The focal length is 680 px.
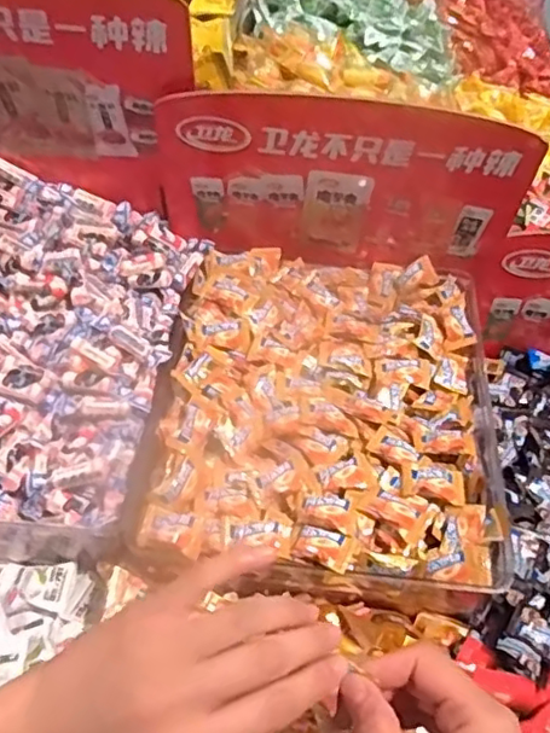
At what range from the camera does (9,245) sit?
54.1 centimetres

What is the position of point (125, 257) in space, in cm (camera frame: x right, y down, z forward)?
(-12.6, -9.1, 57.6)

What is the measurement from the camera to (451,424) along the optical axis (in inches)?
20.45

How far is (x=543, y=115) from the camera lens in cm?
99.8

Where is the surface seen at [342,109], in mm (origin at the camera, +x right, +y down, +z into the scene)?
(48, -183, 483)

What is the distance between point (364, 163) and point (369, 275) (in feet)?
0.370

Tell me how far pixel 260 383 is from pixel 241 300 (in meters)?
0.076

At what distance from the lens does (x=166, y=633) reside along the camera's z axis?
0.885ft

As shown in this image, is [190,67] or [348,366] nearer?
[190,67]

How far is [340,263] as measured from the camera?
2.035 feet

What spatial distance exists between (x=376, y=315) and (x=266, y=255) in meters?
0.117

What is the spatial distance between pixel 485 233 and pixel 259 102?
221 mm

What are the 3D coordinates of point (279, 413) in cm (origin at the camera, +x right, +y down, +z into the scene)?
(0.4, 3.5, 50.4)

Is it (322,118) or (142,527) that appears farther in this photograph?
(322,118)

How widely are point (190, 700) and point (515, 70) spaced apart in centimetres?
110.7

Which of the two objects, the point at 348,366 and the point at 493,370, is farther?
the point at 493,370

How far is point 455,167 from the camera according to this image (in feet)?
1.686

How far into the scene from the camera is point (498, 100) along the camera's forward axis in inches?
39.95

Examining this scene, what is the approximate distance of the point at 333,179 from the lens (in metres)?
0.539

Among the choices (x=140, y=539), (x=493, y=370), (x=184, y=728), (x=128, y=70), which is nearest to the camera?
(x=184, y=728)

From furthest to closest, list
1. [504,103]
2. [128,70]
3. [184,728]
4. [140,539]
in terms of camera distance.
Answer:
[504,103] → [128,70] → [140,539] → [184,728]

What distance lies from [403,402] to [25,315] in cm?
29.2

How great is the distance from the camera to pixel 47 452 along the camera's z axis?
1.580ft
